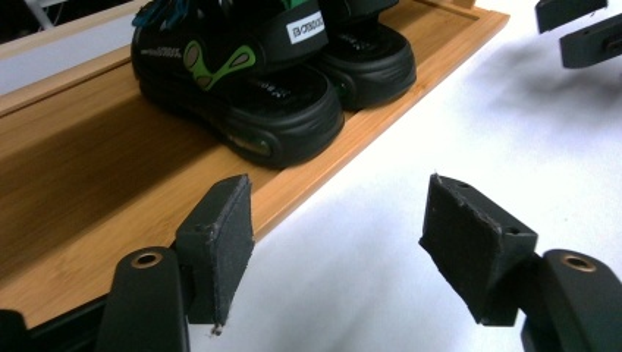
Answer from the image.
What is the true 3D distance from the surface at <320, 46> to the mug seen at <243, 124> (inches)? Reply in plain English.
I can't tell, because I don't see any mug.
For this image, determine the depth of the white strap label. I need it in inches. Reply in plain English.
Looks like 6.0 in.
